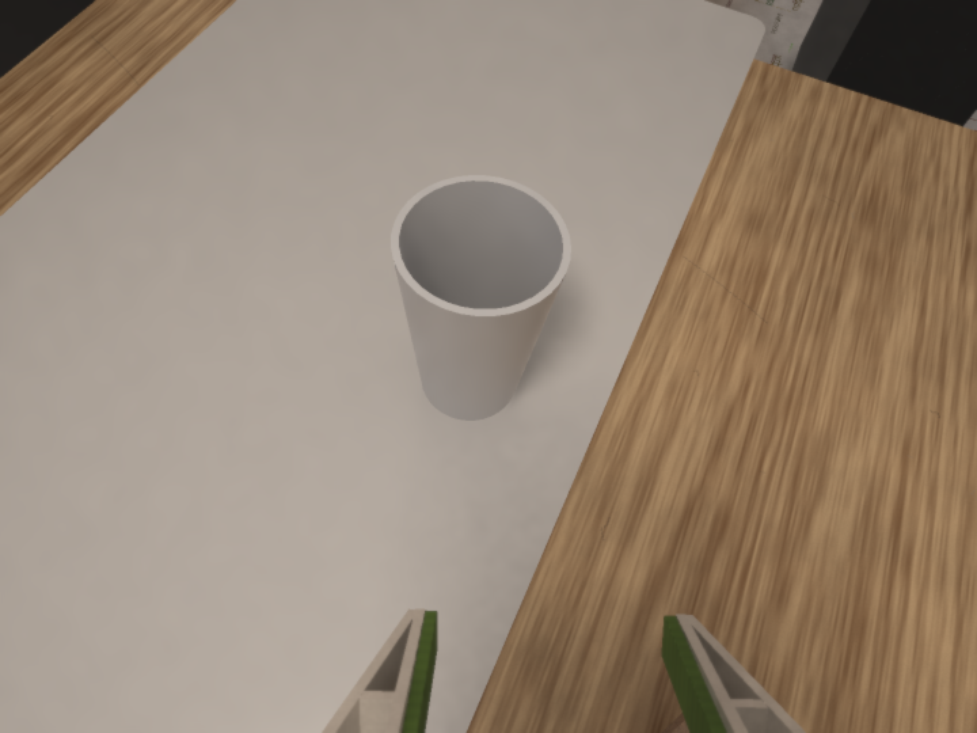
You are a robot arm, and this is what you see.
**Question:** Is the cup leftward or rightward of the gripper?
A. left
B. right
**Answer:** A. left

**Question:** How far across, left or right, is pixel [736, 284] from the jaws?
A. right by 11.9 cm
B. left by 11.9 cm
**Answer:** A. right by 11.9 cm

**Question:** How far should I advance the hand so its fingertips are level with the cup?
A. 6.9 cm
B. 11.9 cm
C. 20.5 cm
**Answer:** C. 20.5 cm

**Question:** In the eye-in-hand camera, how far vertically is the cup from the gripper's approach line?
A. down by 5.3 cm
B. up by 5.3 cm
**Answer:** B. up by 5.3 cm

